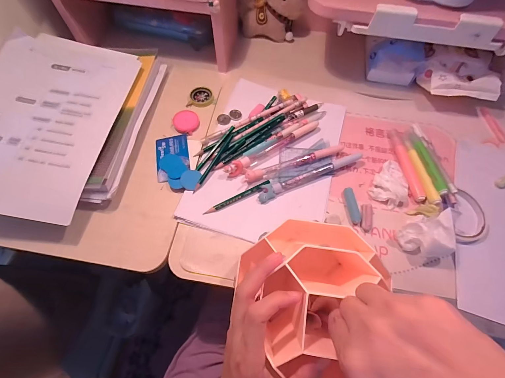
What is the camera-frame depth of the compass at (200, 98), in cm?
48.4
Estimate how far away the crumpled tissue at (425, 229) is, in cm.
34.9
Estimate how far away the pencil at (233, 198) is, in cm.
38.7
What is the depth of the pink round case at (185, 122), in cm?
45.4
